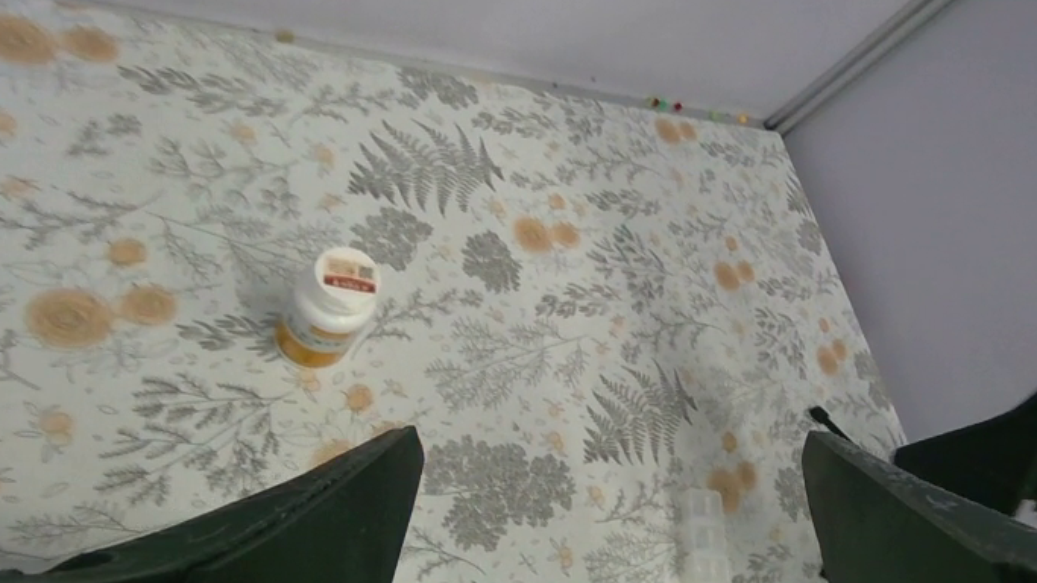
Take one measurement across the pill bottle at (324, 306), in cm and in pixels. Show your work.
True size ≈ 4.6 cm
Edges: (292, 293), (366, 323)
Size in the image = sqrt((366 - 292)^2 + (323 - 293)^2) = 80 px
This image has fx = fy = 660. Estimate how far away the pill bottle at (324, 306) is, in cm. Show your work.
Distance = focal length * true size / size in the image = 660 * 4.6 / 80 = 37.9 cm
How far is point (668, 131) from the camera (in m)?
0.83
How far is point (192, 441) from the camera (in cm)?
40.8
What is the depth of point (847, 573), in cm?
12.1
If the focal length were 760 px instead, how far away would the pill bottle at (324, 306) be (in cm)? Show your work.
Distance = focal length * true size / size in the image = 760 * 4.6 / 80 = 43.7 cm
